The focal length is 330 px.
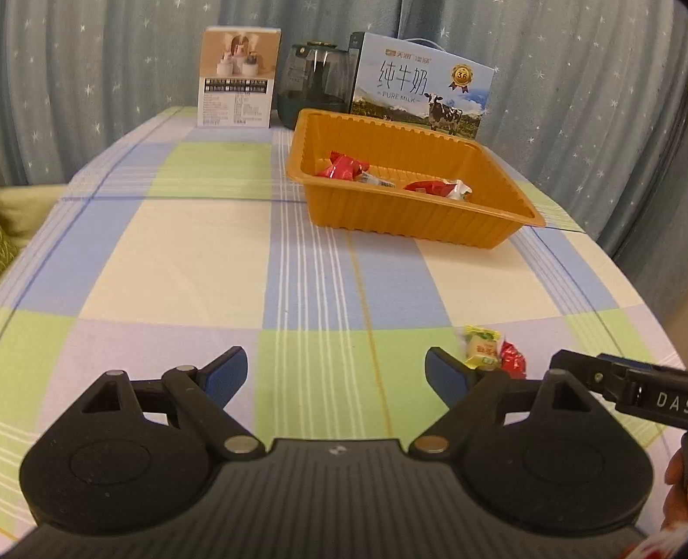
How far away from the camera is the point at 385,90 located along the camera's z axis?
515 mm

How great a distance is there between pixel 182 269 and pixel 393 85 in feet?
1.604

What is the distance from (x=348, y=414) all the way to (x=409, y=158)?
0.376m

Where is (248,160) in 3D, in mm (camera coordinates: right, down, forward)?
(-130, -162, 410)

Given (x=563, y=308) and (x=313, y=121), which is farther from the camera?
(x=313, y=121)

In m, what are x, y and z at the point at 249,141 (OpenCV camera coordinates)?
(-0.148, -0.216, 0.463)

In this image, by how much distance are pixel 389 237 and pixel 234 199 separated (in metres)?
0.171

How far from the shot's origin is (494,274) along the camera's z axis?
319 mm

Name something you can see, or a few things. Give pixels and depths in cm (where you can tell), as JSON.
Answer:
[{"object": "dark glass kettle", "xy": [313, 86]}, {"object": "pure milk carton", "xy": [422, 90], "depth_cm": 52.2}, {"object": "checked tablecloth", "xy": [193, 254], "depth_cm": 26.0}, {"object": "red-wrapped candy", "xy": [513, 361], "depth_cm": 20.9}, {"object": "red-and-white packet", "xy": [439, 188]}, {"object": "beige product box", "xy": [237, 79], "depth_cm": 45.6}]

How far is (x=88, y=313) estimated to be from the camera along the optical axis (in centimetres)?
18.8

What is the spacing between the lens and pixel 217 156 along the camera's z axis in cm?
40.9

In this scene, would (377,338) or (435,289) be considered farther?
(435,289)

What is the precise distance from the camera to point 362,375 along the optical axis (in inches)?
8.10

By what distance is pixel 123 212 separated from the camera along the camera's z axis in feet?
0.928

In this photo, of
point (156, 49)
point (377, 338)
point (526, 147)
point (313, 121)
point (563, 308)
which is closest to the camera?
point (377, 338)

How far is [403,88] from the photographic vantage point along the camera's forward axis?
0.515 metres

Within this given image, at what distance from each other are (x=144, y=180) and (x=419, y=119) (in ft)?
1.610

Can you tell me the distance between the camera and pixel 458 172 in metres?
0.452
